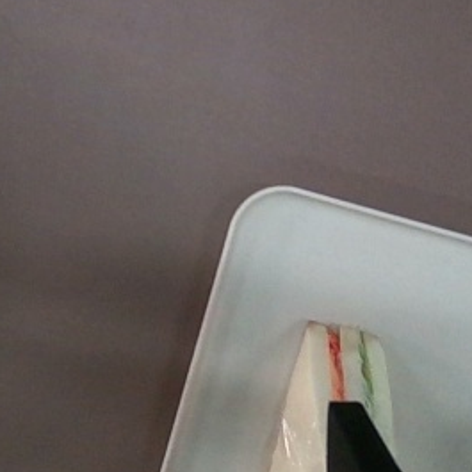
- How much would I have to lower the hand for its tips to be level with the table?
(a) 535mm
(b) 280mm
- b
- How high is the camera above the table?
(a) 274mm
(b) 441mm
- b
